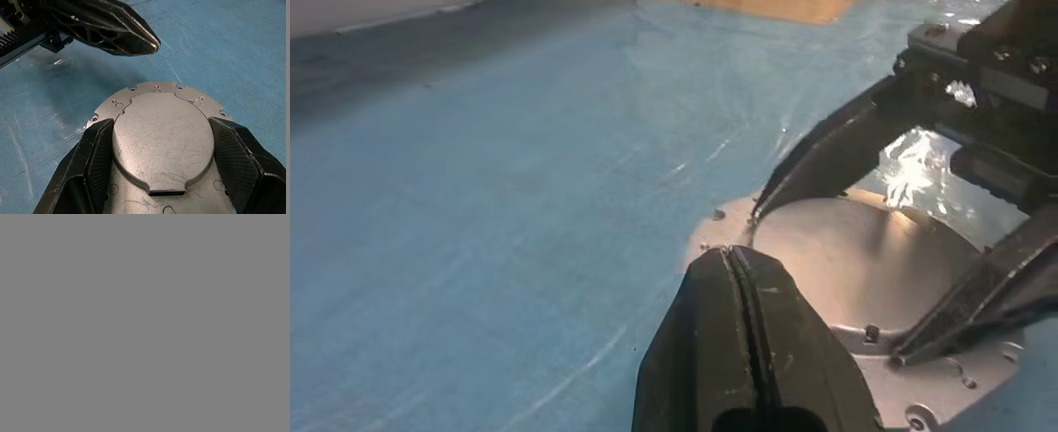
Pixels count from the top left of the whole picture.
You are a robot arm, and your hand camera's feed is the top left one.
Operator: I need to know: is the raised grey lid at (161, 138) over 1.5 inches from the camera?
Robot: Yes.
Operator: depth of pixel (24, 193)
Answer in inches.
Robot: 4.6 inches.
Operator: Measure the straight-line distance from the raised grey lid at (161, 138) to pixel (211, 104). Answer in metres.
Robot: 0.043 metres.
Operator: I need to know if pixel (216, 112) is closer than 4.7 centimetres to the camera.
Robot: No.
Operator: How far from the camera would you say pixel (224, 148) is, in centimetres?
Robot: 8.2 centimetres.
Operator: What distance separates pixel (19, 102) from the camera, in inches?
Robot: 6.3 inches.
